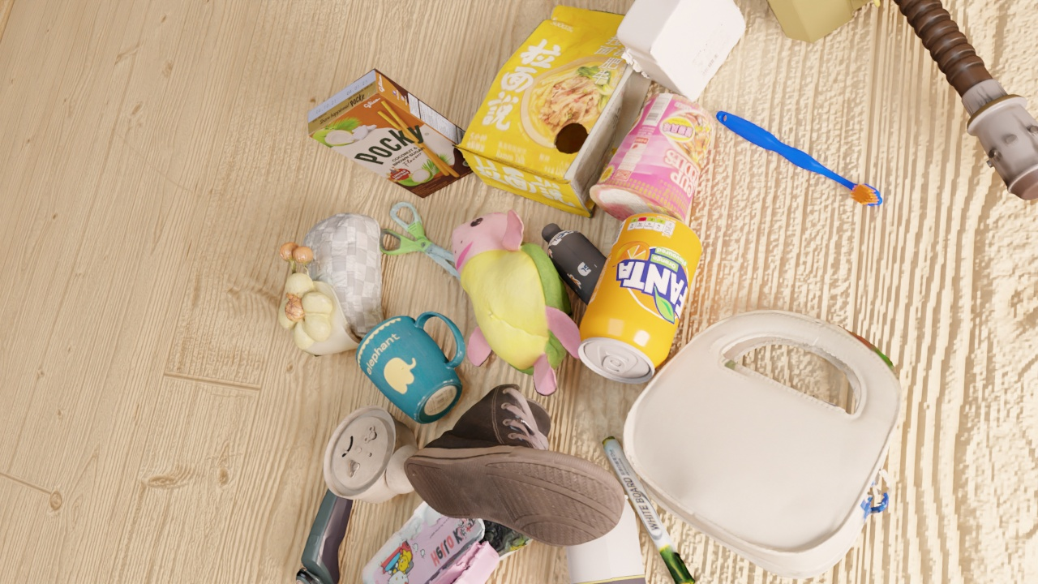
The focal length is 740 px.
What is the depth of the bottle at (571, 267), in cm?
75.4
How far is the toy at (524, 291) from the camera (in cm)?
75.8
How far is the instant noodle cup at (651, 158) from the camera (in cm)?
70.8
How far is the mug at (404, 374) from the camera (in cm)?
81.6
